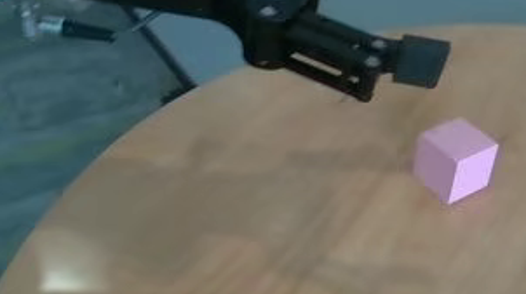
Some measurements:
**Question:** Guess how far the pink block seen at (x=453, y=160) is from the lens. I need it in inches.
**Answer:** 14.1 inches

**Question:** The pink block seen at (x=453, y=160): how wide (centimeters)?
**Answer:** 4.6 centimeters

